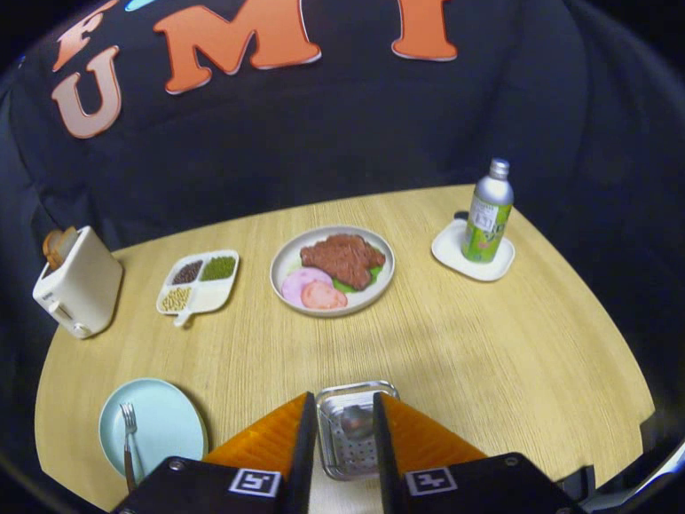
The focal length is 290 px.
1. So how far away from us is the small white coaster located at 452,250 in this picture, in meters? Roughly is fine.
I'd say 0.49 meters.
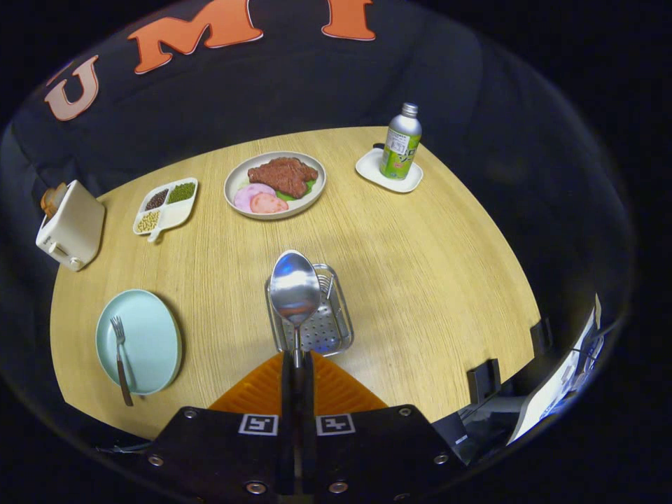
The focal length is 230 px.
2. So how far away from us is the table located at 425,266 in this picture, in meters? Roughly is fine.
I'd say 0.35 meters.
